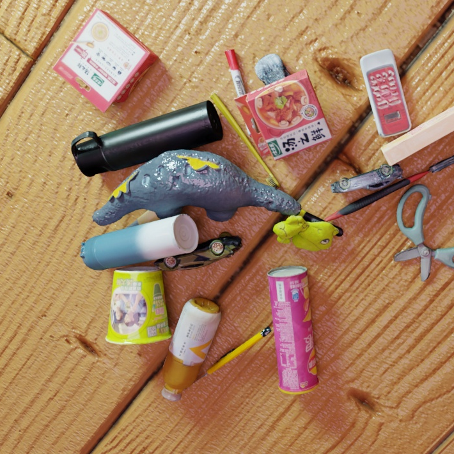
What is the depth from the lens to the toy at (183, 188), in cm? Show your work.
Edge pixels: (92, 214), (300, 207)
Actual size across the line of sight ≈ 34.3 cm
Apparent size = sqrt((300 - 92)^2 + (214 - 207)^2) = 208 px
Focal length ≈ 590 px
Distance = focal length * actual size / apparent size = 590 * 34.3 / 208 = 97.3 cm
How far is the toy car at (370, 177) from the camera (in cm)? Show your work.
Edge pixels: (332, 192), (402, 170)
Actual size across the line of sight ≈ 12.1 cm
Apparent size = sqrt((402 - 332)^2 + (192 - 170)^2) = 73 px
Distance = focal length * actual size / apparent size = 590 * 12.1 / 73 = 97.8 cm
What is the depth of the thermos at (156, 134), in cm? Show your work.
Edge pixels: (73, 158), (220, 120)
Actual size across the line of sight ≈ 25.0 cm
Apparent size = sqrt((220 - 73)^2 + (158 - 120)^2) = 152 px
Distance = focal length * actual size / apparent size = 590 * 25.0 / 152 = 97.0 cm
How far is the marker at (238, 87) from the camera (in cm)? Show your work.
Edge pixels: (230, 49), (250, 136)
Actual size across the line of sight ≈ 14.8 cm
Apparent size = sqrt((250 - 230)^2 + (136 - 49)^2) = 89 px
Distance = focal length * actual size / apparent size = 590 * 14.8 / 89 = 98.1 cm
